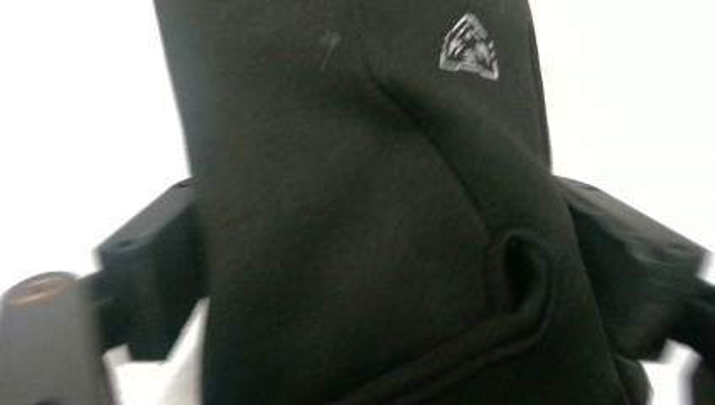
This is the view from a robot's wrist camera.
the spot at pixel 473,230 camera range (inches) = 3
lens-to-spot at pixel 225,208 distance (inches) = 3
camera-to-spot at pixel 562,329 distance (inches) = 3
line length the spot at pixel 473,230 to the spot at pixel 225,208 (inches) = 2
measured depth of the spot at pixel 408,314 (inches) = 3
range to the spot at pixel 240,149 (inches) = 3
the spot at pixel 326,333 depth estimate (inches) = 3
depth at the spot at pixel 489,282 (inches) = 3
